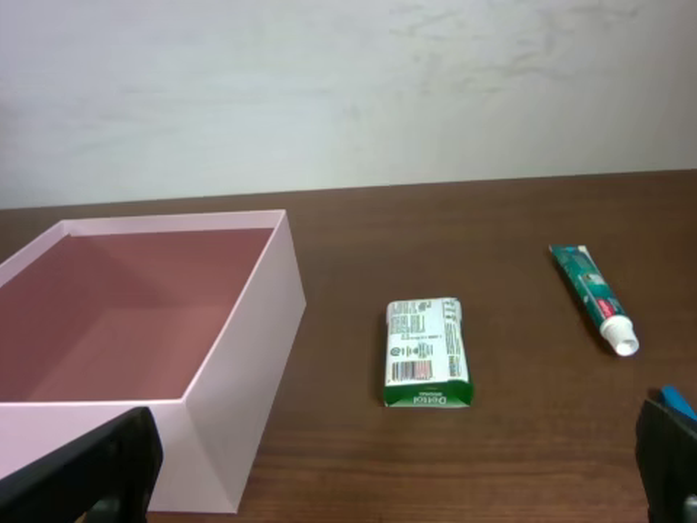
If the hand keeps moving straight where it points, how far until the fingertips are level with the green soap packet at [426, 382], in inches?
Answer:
6.4 in
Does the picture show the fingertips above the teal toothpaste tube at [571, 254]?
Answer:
no
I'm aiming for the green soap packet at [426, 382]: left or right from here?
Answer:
right
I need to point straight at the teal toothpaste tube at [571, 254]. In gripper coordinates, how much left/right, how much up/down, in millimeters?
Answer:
right by 164 mm; down by 99 mm
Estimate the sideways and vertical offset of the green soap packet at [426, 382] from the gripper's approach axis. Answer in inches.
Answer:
right by 1.0 in; down by 4.7 in
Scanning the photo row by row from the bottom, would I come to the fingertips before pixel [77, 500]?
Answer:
no
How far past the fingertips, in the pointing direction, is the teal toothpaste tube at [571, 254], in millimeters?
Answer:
313 mm
